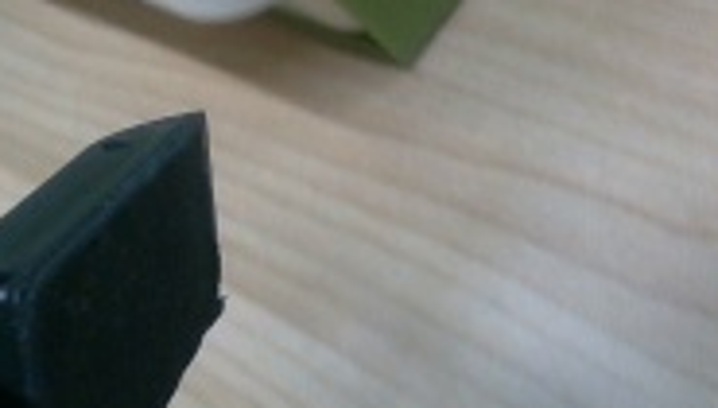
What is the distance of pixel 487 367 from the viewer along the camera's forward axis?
0.154 meters

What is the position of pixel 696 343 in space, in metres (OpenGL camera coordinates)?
(0.061, -0.025, -0.147)

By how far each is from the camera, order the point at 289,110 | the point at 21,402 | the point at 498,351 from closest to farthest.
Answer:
1. the point at 21,402
2. the point at 498,351
3. the point at 289,110

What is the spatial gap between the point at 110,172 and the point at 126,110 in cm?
13.5

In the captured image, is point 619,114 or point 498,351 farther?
point 619,114

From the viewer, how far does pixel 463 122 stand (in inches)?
7.34

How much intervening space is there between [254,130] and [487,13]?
63 mm

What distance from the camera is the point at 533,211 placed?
0.170 metres

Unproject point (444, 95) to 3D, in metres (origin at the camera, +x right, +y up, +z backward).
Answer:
(0.020, 0.025, -0.192)

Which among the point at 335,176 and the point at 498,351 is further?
the point at 335,176

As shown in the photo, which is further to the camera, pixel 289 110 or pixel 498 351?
pixel 289 110

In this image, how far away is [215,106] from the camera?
204 millimetres

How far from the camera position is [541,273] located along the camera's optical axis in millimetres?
162

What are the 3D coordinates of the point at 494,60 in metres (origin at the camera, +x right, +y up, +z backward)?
(0.032, 0.034, -0.195)

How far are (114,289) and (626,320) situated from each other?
105mm

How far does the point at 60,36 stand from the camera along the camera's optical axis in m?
0.230

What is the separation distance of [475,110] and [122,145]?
114mm

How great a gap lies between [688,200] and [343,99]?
81mm

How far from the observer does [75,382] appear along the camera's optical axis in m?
0.070

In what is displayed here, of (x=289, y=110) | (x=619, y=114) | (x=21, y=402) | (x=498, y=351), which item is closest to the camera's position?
(x=21, y=402)

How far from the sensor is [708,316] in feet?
0.490

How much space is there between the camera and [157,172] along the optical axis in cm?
8.1
